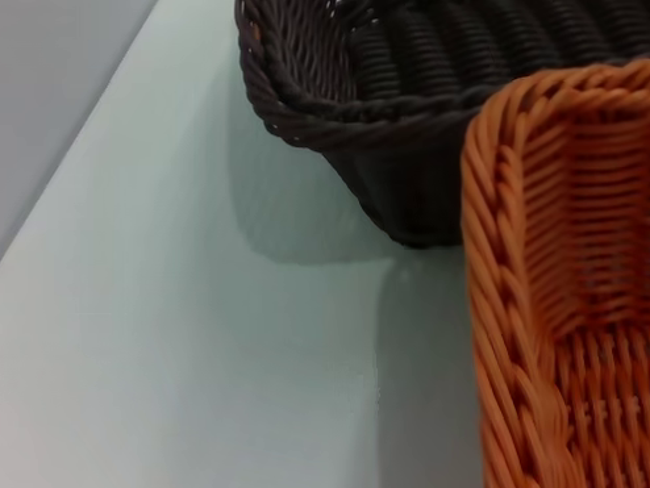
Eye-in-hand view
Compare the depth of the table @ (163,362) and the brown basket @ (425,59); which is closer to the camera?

table

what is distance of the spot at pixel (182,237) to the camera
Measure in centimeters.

51.7

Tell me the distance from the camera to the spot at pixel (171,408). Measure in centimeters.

44.3

